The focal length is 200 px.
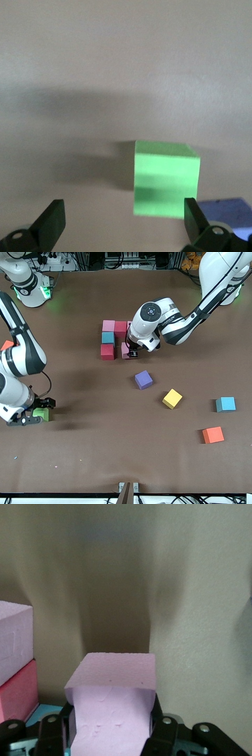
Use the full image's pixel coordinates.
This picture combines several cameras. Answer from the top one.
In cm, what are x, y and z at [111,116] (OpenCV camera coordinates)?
(-1.6, -1.1, 23.6)

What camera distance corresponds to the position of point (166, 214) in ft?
0.614

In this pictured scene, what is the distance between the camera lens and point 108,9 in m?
0.220

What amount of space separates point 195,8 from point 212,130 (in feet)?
0.448

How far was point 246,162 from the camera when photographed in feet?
0.768

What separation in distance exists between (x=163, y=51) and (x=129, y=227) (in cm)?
21.6

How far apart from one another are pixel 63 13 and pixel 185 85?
0.509 feet

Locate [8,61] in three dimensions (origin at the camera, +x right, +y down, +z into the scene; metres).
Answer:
(-0.131, -0.072, 0.234)

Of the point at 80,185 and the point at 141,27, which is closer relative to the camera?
the point at 141,27

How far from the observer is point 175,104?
23.0 centimetres

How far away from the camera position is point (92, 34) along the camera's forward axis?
0.225 m

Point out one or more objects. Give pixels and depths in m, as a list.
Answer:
- purple block [236, 215]: 0.211 m

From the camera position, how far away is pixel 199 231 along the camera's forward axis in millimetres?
111

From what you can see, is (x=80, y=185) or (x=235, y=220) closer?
(x=235, y=220)

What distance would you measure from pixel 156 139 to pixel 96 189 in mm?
95

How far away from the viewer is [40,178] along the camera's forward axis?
25.1 centimetres

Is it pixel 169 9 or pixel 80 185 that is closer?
pixel 169 9

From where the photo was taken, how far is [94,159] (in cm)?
24.4
